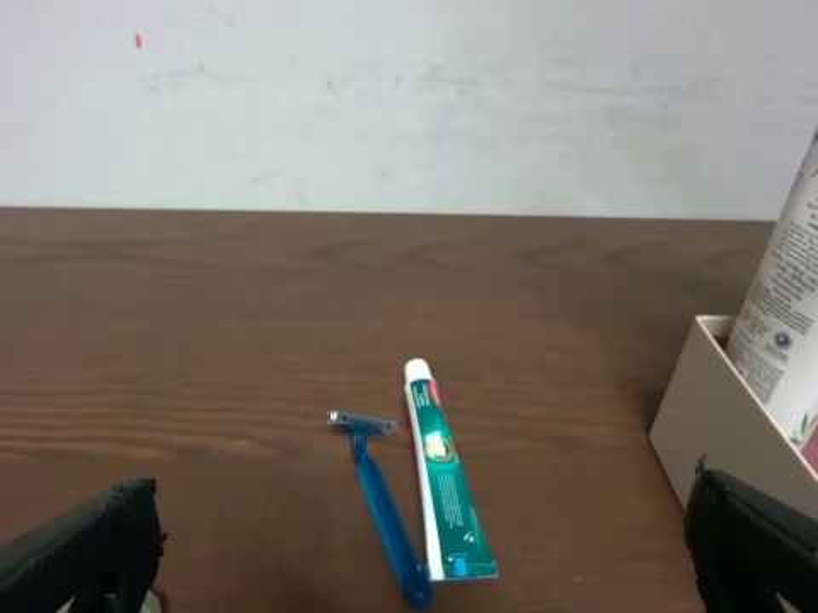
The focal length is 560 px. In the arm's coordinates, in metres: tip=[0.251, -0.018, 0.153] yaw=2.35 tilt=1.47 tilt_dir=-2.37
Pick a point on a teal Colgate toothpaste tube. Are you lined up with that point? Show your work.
Teal Colgate toothpaste tube: pixel (455, 545)
Where the gripper would land, going straight down: below the image
Error right in the image ≈ 0.034 m
Error up in the image ≈ 0.101 m
Image right, in the arm's axes = (cos(yaw), sin(yaw)) = (cos(2.35), sin(2.35)) = (-0.703, 0.711)
Image up, in the arm's axes = (-sin(yaw), cos(yaw)) = (-0.711, -0.703)
Move = error right × image right + error up × image up = 0.034 × (-0.703, 0.711) + 0.101 × (-0.711, -0.703) = (-0.096, -0.047) m
Target = tip + move = (0.251, -0.018) + (-0.096, -0.047) = (0.155, -0.065) m
Distance to move = √((-0.096)² + (-0.047)²) = 0.107 m
Lined up (within 0.02 m)? 0.107 ≥ 0.02, so no
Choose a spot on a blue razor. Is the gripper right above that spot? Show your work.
Blue razor: pixel (362, 426)
Where the gripper would land, going straight down: below the image
Error right in the image ≈ -0.017 m
Error up in the image ≈ 0.185 m
Image right, in the arm's axes = (cos(yaw), sin(yaw)) = (cos(2.35), sin(2.35)) = (-0.703, 0.711)
Image up, in the arm's axes = (-sin(yaw), cos(yaw)) = (-0.711, -0.703)
Move = error right × image right + error up × image up = -0.017 × (-0.703, 0.711) + 0.185 × (-0.711, -0.703) = (-0.120, -0.142) m
Target = tip + move = (0.251, -0.018) + (-0.120, -0.142) = (0.131, -0.160) m
Distance to move = √((-0.120)² + (-0.142)²) = 0.186 m
Lined up (within 0.02 m)? 0.186 ≥ 0.02, so no
